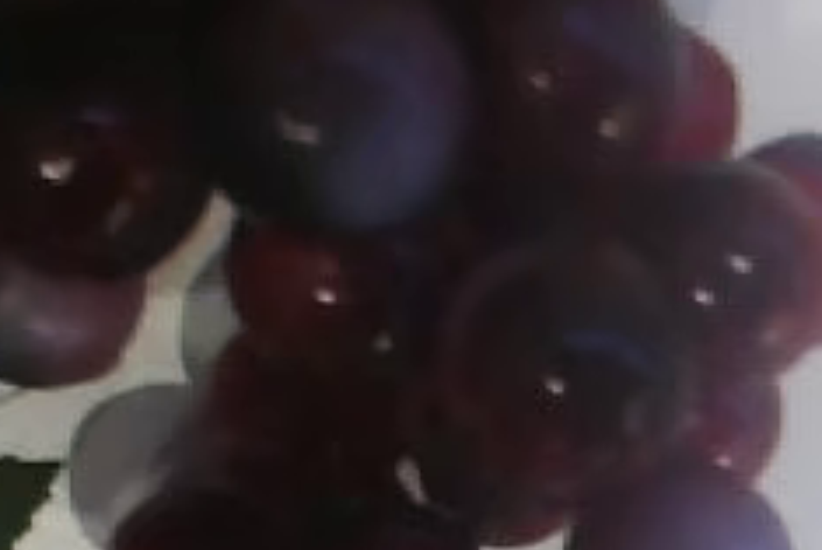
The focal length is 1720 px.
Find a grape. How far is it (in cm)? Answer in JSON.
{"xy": [341, 68], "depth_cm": 10.6}
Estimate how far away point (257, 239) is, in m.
0.124
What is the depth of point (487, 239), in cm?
12.0
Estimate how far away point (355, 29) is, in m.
0.107
